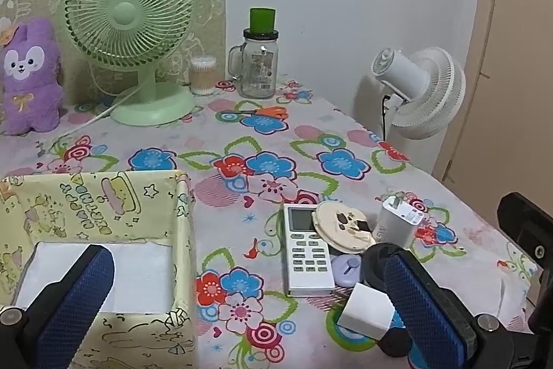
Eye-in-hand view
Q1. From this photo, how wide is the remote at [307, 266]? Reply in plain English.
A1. Side to side, the width of the remote at [307, 266] is about 4.5cm.

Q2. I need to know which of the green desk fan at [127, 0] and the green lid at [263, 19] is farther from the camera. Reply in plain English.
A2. Of the green desk fan at [127, 0] and the green lid at [263, 19], the one farther from the camera is the green lid.

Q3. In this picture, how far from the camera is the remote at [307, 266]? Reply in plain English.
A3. The remote at [307, 266] sits 29.9cm from the camera.

